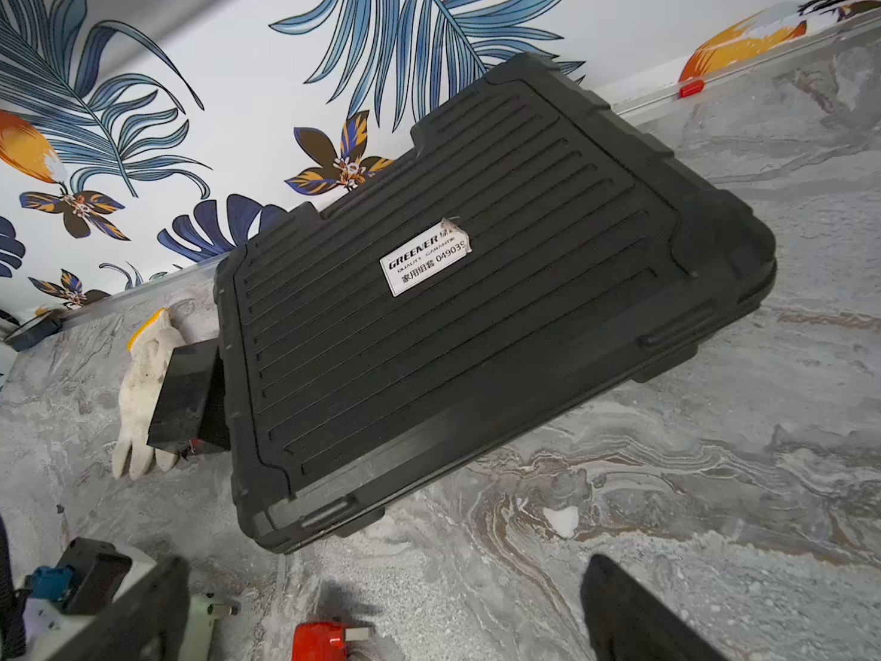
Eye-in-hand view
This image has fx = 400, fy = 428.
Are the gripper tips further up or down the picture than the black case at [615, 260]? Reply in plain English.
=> The gripper tips are further down in the picture.
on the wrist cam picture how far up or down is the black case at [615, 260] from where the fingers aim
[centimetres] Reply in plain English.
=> I'd say 2.6 cm up.
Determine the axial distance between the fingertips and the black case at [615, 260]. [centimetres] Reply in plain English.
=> 17.6 cm or so.
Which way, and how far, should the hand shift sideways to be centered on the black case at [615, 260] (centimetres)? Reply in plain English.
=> 13.4 cm right.
